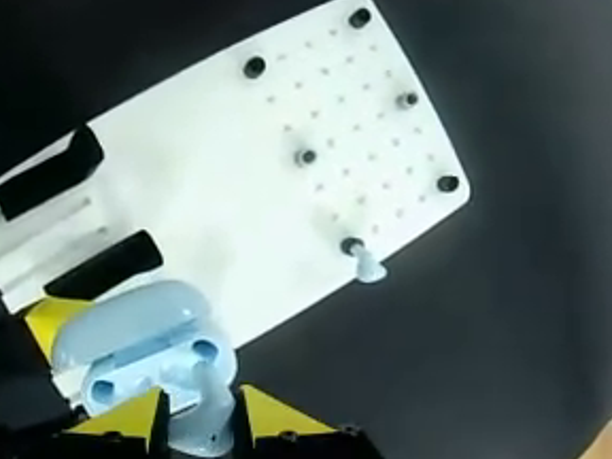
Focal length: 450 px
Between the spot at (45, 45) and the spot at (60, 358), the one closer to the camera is the spot at (60, 358).
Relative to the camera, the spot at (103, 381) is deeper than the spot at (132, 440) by 3.9 centimeters.
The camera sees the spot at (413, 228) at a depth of 29.1 centimeters.
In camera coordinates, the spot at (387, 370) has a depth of 29.7 centimeters.
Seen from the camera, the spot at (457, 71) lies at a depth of 30.2 centimeters.
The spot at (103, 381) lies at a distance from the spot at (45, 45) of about 21.3 centimeters.
